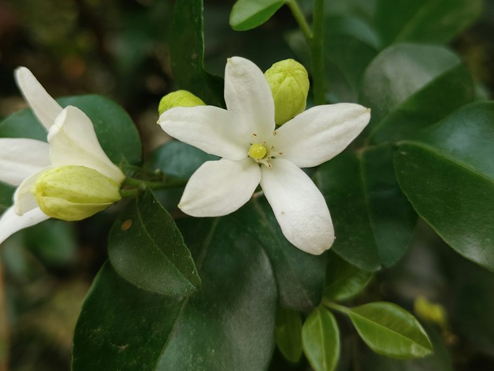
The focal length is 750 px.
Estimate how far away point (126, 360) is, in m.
0.12
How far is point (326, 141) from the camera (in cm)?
12.1
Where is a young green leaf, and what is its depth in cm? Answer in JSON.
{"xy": [152, 250], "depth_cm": 11.9}
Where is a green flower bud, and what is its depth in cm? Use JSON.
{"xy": [74, 192], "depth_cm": 12.0}
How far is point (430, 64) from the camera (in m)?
0.15
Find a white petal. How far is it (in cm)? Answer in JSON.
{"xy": [320, 133], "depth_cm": 12.2}
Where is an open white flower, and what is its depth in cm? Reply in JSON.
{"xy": [263, 153], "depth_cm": 12.7}
